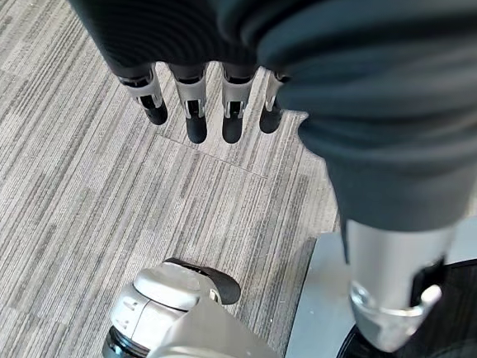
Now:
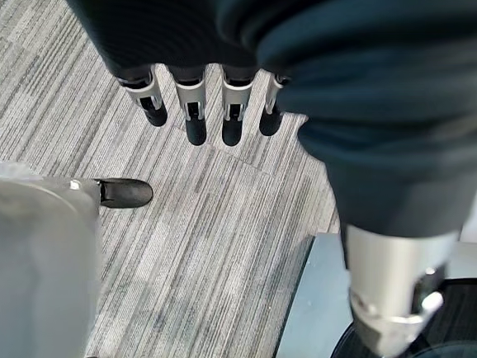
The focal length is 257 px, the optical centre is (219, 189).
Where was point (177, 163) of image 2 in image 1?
[160, 170]
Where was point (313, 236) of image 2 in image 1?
[315, 238]
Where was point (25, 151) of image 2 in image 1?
[14, 166]
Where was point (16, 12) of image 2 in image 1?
[9, 45]
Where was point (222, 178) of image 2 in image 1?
[209, 182]
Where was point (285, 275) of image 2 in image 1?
[286, 284]
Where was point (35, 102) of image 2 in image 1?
[24, 121]
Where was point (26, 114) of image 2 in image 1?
[15, 132]
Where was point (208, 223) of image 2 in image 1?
[196, 228]
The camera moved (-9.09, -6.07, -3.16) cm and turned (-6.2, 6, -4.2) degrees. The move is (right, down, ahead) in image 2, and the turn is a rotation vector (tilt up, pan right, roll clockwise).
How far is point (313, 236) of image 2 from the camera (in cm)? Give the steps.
Match in image 1: (315, 238)
Lens distortion: small
With the camera's turn undone = (315, 238) rotated by (6.2, -6, 4.2) degrees = (282, 214)
Shift in x = 282 - 313 = -31 px
Pixels from centre = 282 - 219 = 63 px
Depth = (focal length · move right - pixels from centre · move ahead) / shift = (257 · (-9.09) - 63 · (-3.16)) / (-31) = (-2336.13 - (-199.08)) / (-31) = -2137.05 / (-31) = 68.9 cm
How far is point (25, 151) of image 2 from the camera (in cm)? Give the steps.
Match in image 1: (14, 166)
Lens distortion: small
With the camera's turn undone = (14, 166) rotated by (6.2, -6, 4.2) degrees = (-35, 116)
Shift in x = -35 - 25 = -60 px
Pixels from centre = -35 - 219 = -254 px
Depth = (focal length · move right - pixels from centre · move ahead) / shift = (257 · (-9.09) - (-254) · (-3.16)) / (-60) = (-2336.13 - 802.64) / (-60) = -3138.77 / (-60) = 52.3 cm
